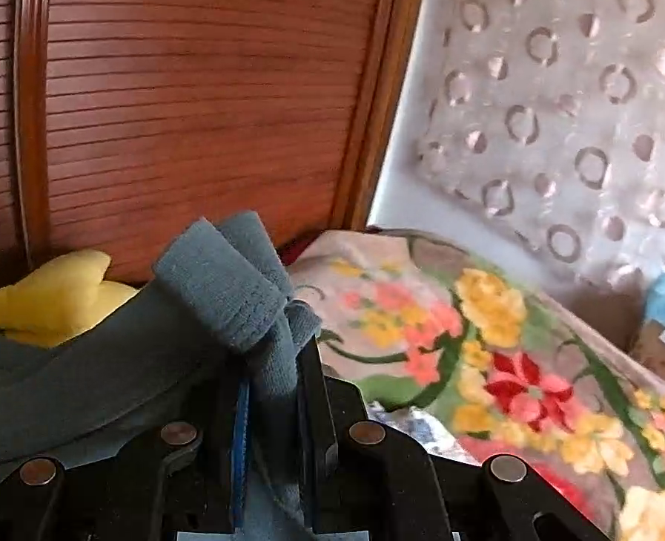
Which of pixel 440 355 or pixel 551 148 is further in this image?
pixel 551 148

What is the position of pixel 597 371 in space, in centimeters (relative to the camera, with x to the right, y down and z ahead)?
(56.4, 21.7, 84.7)

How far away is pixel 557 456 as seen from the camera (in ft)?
2.13

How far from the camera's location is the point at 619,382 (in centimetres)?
83.2

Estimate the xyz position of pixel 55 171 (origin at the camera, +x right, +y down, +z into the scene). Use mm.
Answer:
(-392, -139, 564)

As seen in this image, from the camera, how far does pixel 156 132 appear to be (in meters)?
0.66

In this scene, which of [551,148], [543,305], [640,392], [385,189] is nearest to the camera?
[640,392]

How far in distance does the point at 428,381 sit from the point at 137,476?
27.65 inches

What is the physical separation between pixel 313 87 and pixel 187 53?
11.58 inches

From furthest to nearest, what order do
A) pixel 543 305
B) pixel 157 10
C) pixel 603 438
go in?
pixel 543 305 > pixel 603 438 > pixel 157 10

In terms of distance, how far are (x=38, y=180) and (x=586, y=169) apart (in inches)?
62.52

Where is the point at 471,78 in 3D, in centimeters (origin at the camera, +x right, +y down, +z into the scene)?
(55.3, -72.0, 162.2)

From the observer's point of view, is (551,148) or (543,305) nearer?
(543,305)

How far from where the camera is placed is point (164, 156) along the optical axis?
696 millimetres

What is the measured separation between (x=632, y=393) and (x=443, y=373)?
0.47 m

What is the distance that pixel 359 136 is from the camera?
103.3 cm

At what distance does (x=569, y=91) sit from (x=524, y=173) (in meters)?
0.35

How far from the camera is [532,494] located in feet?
0.23

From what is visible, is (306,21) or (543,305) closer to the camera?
(306,21)

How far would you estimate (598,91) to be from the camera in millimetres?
1309

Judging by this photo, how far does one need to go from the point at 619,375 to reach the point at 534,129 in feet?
3.26

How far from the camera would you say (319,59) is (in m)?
0.83

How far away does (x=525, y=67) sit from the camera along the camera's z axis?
1.47 meters
